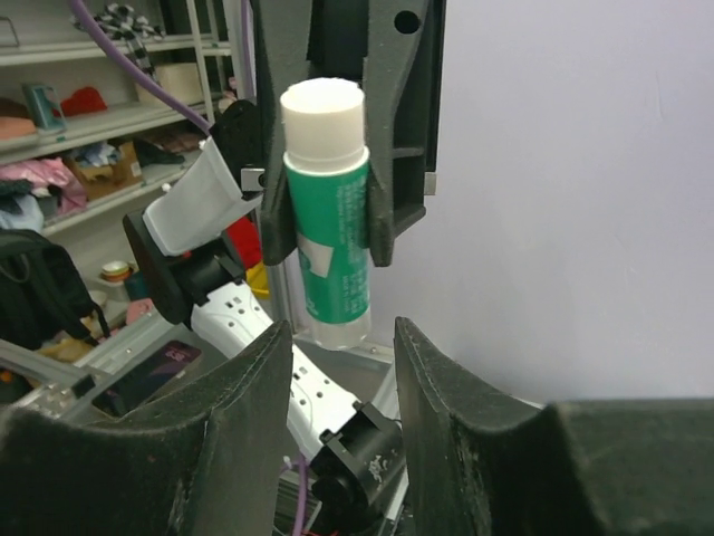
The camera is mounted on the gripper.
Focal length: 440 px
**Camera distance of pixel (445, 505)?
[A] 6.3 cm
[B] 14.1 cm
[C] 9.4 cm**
[A] 6.3 cm

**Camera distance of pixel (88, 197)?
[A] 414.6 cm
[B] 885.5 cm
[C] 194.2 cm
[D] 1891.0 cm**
[C] 194.2 cm

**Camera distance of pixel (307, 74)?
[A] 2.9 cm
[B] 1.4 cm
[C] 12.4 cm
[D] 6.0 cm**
[C] 12.4 cm

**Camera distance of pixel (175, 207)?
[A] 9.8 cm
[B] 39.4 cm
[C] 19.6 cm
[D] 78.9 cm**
[B] 39.4 cm

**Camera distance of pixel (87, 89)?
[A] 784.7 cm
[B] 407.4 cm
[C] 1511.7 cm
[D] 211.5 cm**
[D] 211.5 cm

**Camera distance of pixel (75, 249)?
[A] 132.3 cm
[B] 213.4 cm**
[B] 213.4 cm

